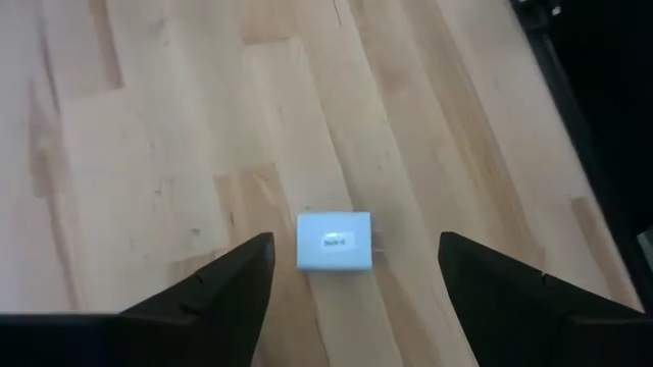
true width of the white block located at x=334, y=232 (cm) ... 4.5
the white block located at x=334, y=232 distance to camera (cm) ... 20.3
